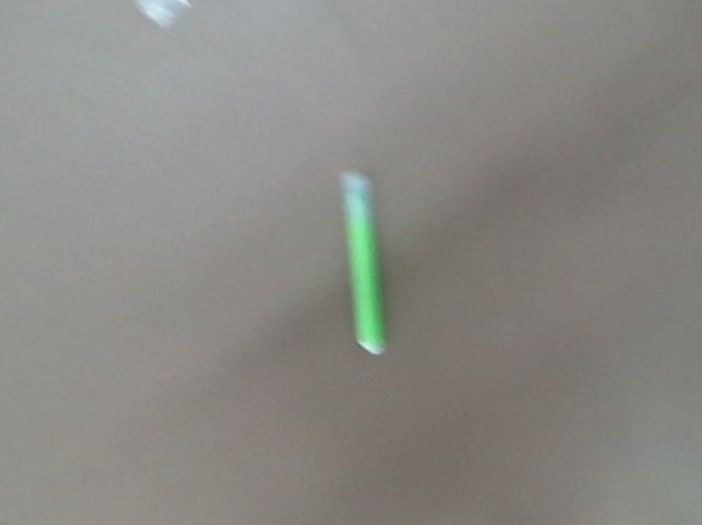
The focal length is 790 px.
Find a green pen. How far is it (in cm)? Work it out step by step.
Position in the image: (357, 188)
Endpoints: (355, 174), (372, 353)
Size in pixels = √((372 - 355)² + (353 - 174)²) = 180 px
Actual size ≈ 13.2 cm
Depth = focal length · actual size / size in pixels = 790 · 13.2 / 180 = 57.9 cm
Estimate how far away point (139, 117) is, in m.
0.535
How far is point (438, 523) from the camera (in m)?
0.646
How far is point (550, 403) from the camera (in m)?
0.618
